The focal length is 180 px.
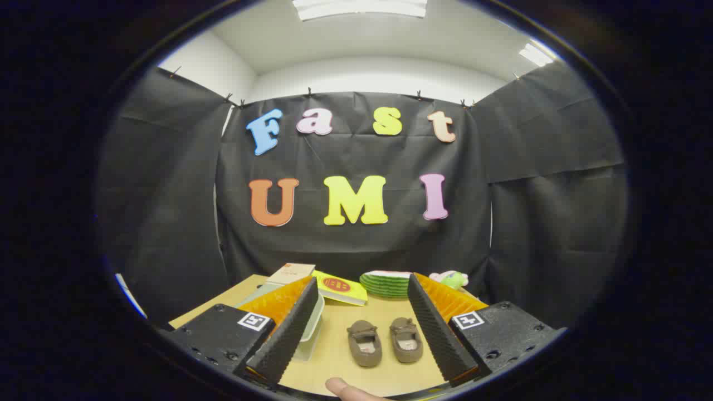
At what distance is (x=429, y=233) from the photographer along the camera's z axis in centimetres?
97.2

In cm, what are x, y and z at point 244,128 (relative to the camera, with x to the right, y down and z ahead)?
(-89.1, -64.9, 103.3)

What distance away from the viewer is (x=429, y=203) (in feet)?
3.250

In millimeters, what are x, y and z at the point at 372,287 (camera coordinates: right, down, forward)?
(47, 425, 699)

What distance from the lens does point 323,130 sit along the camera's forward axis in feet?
3.438

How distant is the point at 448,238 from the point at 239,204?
1.315 m

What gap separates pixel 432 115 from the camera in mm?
1047

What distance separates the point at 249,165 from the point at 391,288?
46.03 inches

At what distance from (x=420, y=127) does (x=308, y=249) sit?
3.694 feet

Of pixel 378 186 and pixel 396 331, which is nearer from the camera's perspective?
pixel 396 331

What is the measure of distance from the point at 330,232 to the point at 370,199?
1.018ft

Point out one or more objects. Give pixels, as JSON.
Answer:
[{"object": "clear plastic storage box", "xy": [309, 328]}, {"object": "pale wooden table", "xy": [334, 357]}]

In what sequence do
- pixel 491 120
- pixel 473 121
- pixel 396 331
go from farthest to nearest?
pixel 473 121 → pixel 491 120 → pixel 396 331

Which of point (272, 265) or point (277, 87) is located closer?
point (272, 265)

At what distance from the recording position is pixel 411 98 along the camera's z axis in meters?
1.093

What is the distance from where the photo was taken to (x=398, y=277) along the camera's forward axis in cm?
68.9

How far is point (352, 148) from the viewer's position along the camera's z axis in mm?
1042

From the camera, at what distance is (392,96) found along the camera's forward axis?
3.568 feet
